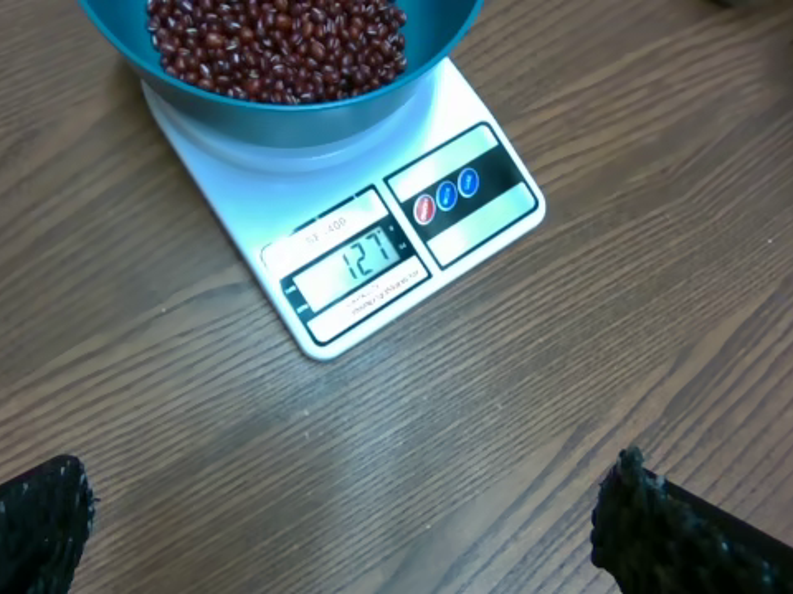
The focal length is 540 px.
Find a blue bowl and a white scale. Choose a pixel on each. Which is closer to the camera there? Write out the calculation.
Blue bowl: at (288, 126), depth ≈ 20.5 cm
White scale: at (364, 216), depth ≈ 26.8 cm
Depths: 20.5 < 26.8
Answer: blue bowl
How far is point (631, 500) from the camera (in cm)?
8.8
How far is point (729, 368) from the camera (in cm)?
29.2
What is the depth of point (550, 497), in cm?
26.6
